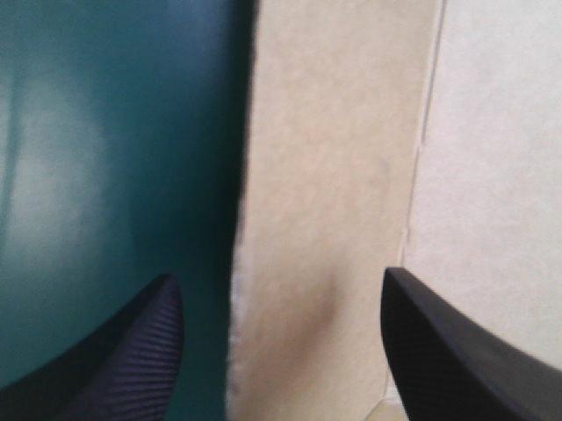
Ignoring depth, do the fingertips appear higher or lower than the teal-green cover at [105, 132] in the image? Lower.
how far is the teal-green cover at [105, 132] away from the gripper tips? Approximately 8.6 cm.
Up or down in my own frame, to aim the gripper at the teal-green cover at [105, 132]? Up.
